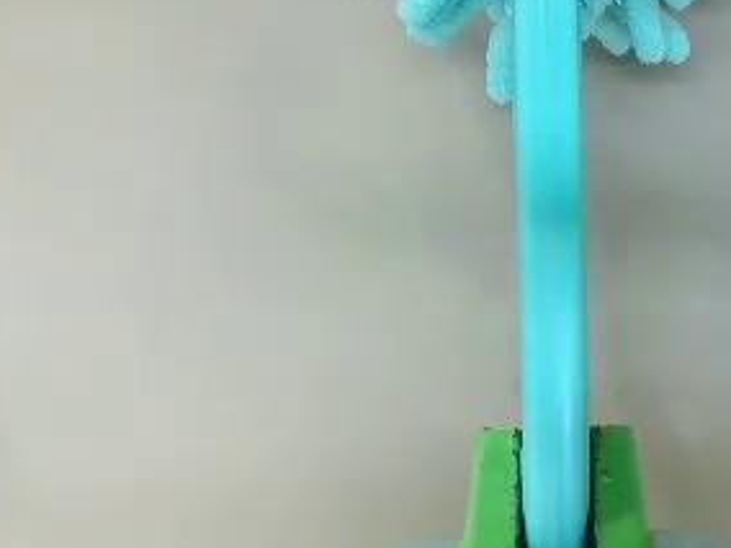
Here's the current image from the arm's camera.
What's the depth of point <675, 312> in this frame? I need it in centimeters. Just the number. 20.0
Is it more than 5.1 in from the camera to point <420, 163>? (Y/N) Y
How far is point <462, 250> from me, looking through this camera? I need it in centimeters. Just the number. 22.0
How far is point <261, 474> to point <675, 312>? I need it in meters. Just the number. 0.115
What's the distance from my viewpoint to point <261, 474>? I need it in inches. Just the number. 9.6
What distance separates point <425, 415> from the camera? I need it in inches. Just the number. 8.9
